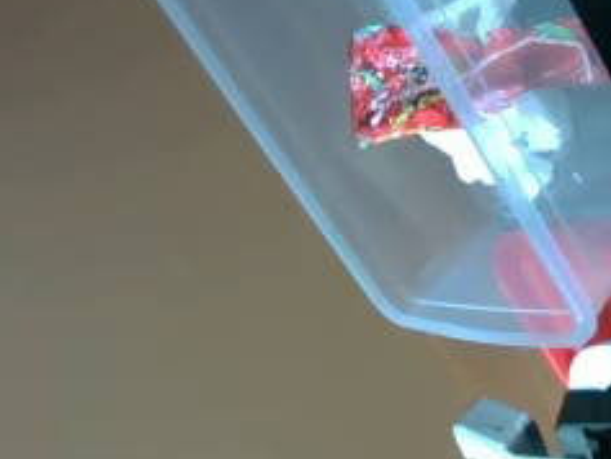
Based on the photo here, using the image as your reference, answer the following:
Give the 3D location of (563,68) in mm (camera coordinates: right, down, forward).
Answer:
(107, -67, 339)

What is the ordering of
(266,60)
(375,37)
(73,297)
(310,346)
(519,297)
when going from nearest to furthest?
(519,297), (375,37), (266,60), (73,297), (310,346)

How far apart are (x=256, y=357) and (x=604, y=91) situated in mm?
413

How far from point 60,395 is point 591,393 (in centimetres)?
40.9

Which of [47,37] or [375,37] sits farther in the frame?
[47,37]

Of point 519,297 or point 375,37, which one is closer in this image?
point 519,297

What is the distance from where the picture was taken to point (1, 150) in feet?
2.073

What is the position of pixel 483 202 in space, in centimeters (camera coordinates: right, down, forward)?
(10.3, -1.6, 47.7)

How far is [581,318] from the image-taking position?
11.79 inches

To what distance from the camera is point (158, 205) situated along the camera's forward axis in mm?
665

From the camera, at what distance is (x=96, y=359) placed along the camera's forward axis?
642 millimetres

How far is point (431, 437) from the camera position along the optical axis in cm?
73.3

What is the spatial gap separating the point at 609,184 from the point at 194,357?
417 millimetres

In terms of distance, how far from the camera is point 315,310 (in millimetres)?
703

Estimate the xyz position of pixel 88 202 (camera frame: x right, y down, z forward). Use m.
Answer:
(-0.150, -0.018, 0.648)

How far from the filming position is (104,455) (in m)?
0.639

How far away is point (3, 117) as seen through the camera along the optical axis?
0.633m

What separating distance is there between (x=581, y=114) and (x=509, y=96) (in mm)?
32

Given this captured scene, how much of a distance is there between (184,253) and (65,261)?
0.082 meters

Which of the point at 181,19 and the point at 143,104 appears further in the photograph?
the point at 143,104

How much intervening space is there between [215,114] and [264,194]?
71 millimetres

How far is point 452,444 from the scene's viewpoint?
738mm

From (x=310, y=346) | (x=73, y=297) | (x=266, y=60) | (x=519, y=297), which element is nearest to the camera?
(x=519, y=297)
